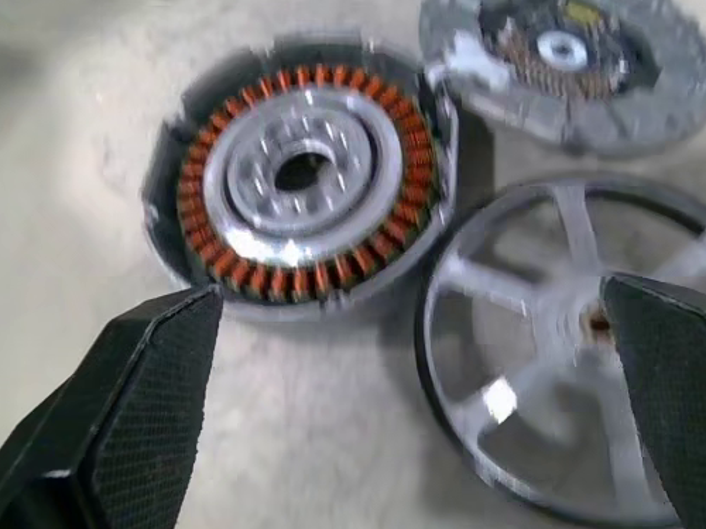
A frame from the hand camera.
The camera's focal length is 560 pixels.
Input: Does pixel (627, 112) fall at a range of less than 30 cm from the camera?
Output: yes
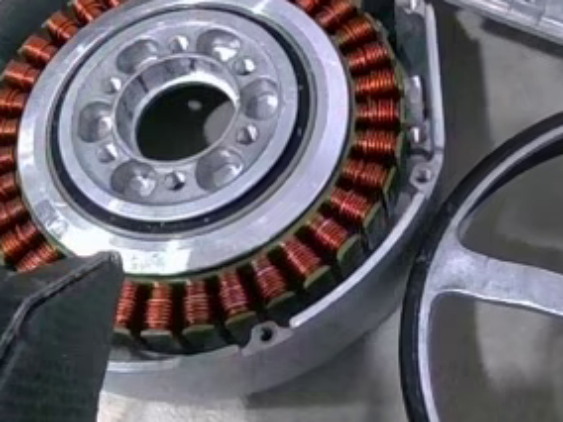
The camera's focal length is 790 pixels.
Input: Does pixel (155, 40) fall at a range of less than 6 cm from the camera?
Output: no
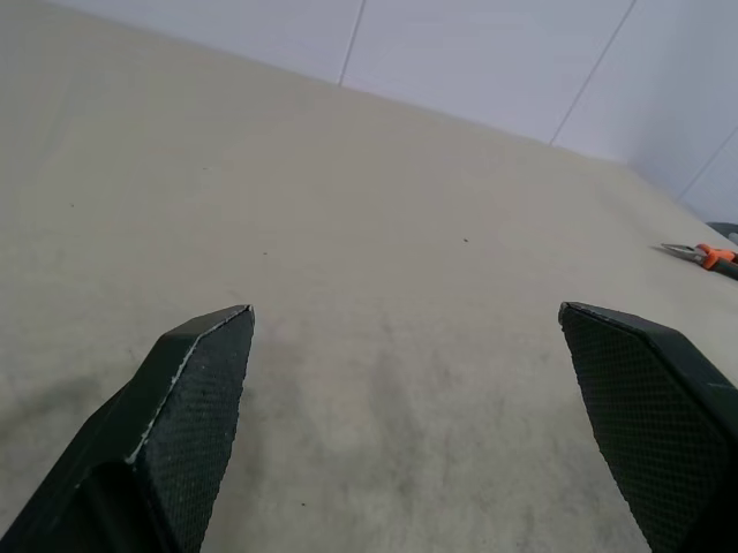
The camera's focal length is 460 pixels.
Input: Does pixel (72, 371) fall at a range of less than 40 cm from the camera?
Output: yes
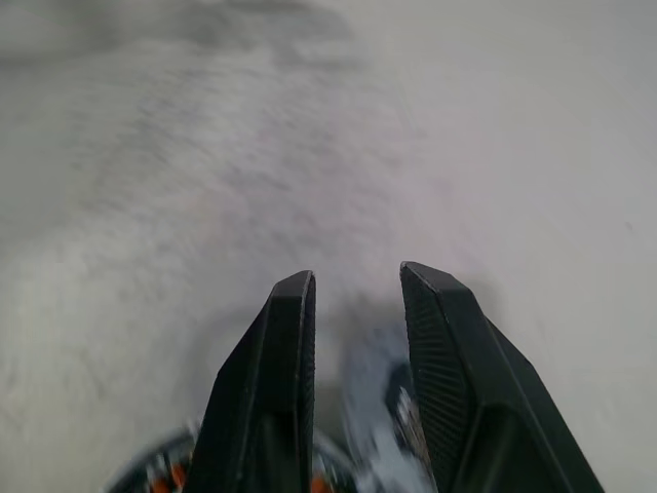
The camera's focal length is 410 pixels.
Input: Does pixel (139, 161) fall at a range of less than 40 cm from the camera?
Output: yes
